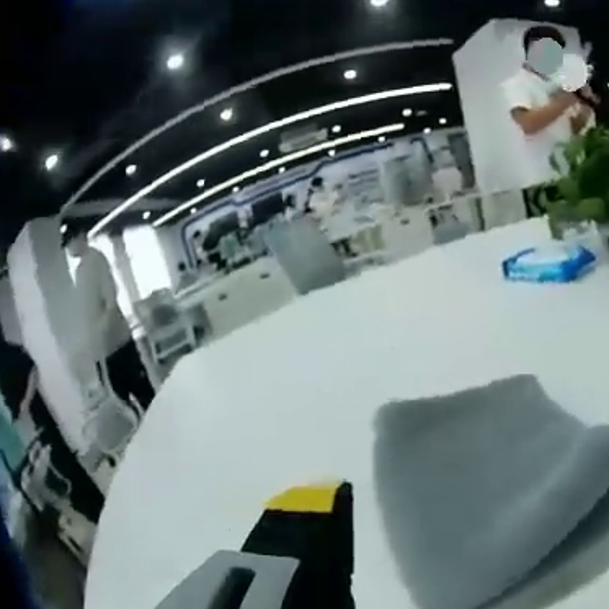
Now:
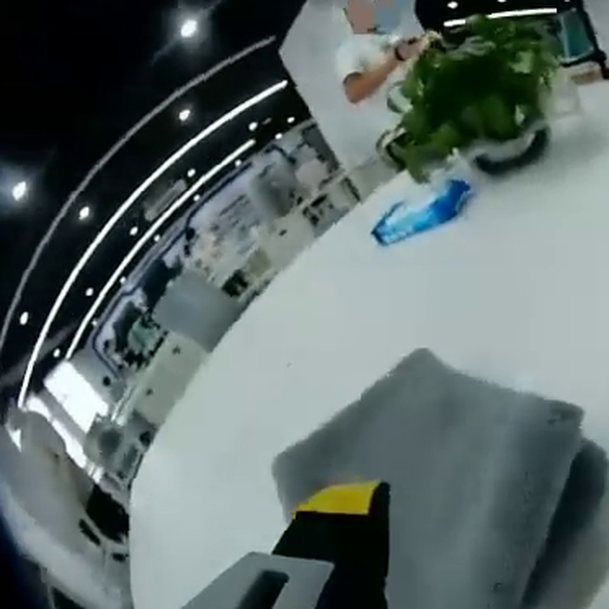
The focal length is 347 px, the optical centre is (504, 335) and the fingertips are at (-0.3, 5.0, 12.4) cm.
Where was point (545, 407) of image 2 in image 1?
out of view
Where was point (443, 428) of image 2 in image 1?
[529, 431]
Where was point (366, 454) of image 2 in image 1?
[465, 431]
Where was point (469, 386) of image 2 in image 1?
[560, 410]
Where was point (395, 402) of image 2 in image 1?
[500, 402]
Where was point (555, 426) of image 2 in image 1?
out of view
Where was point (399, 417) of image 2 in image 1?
[499, 413]
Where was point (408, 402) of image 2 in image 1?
[510, 406]
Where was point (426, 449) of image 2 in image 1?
[515, 441]
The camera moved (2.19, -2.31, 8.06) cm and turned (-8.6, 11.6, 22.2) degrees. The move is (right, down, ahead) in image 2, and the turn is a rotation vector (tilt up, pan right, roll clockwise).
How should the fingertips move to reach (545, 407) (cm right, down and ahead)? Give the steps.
Match in image 1: out of view, so can't triangulate
Estimated depth ≈ 15.8 cm
Right of the camera = (x - centre x) · depth / focal length = (545 - 504) · 15.8 / 347 = 1.9 cm
Down from the camera = (y - centre y) · depth / focal length = (407 - 335) · 15.8 / 347 = 3.3 cm
Offset = (right, down, depth) - fingertips = (1.9, 3.3, 15.8) - (-0.3, 5.0, 12.4) = (2.2, -1.7, 3.4) cm
If I closed now, would that point be between the fingertips? no
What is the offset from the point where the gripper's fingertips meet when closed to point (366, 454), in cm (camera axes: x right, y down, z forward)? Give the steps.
Match in image 1: (465, 431)
Lens distortion: too large to triangulate
Estimated depth ≈ 19.5 cm
Right of the camera ≈ -8.6 cm
Down from the camera ≈ 7.4 cm
Offset = (right, down, depth) - fingertips = (-8.6, 7.4, 19.5) - (-0.3, 5.0, 12.4) = (-8.3, 2.4, 7.1) cm
If I closed now, would that point be between the fingertips? no
